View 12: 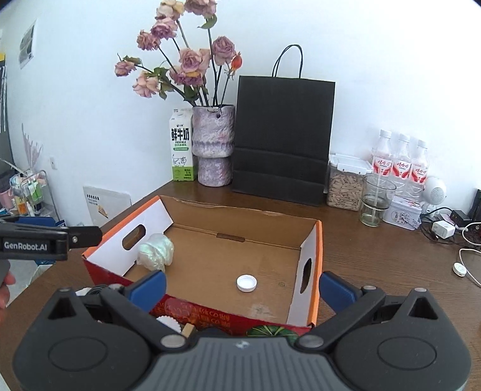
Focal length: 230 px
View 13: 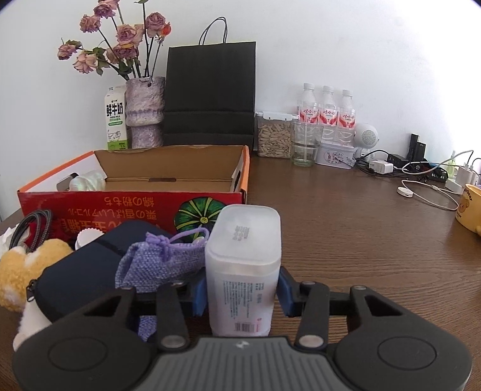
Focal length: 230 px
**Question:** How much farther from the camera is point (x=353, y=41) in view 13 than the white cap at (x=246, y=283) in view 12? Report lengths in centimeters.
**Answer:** 23.1cm.

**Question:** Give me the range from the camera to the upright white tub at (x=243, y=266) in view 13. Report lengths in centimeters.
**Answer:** 9.9cm.

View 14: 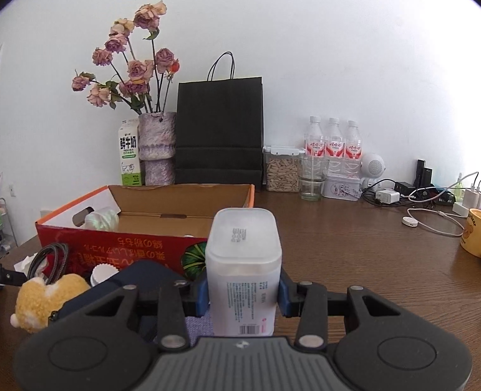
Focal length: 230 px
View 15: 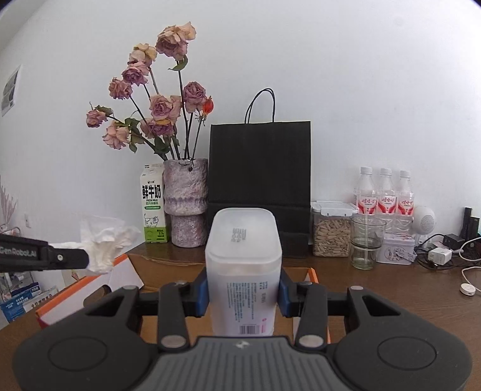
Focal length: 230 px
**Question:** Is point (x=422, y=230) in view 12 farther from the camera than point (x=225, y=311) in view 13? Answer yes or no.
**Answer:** Yes.

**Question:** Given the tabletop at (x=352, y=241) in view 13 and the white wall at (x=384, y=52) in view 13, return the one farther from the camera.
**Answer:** The white wall.

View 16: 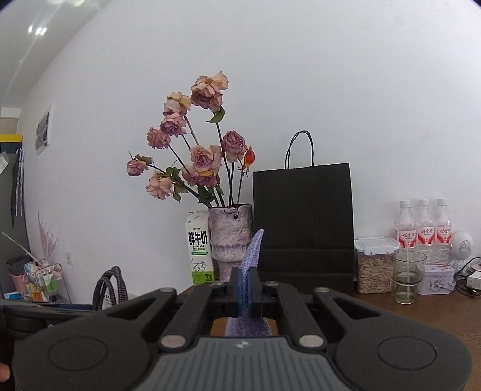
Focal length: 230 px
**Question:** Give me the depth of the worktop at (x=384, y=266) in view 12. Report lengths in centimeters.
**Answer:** 37.3cm.

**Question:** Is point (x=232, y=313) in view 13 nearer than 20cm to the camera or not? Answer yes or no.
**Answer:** Yes.

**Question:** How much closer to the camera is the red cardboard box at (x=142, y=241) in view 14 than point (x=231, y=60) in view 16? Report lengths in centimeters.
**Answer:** 48.0cm.

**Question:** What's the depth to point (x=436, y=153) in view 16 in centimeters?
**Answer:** 48.4cm.

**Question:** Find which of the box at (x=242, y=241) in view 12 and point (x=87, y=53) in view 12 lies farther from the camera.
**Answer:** Point (x=87, y=53) in view 12.

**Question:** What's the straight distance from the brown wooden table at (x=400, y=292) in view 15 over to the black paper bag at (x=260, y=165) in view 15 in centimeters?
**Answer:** 41.5cm.

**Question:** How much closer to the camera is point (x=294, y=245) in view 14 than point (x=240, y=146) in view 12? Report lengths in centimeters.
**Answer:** 26.5cm.

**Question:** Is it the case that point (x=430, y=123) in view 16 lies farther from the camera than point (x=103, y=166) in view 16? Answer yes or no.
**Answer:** No.

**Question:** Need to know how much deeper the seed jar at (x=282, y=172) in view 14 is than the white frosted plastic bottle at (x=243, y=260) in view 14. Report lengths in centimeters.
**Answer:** 54.4cm.

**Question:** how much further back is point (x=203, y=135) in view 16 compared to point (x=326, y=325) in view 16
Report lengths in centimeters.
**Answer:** 70.5cm.

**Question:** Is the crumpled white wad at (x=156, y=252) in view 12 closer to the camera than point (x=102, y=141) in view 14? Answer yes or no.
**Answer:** Yes.

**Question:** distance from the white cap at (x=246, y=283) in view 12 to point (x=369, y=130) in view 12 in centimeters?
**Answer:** 53.4cm.

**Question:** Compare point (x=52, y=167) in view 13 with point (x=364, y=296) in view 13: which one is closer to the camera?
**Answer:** Point (x=364, y=296) in view 13.

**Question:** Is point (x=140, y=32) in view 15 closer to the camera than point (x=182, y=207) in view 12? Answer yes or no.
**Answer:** No.

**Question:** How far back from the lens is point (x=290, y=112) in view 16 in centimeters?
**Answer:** 65.2cm.

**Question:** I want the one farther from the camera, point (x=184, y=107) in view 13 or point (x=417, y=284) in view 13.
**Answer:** Point (x=184, y=107) in view 13.

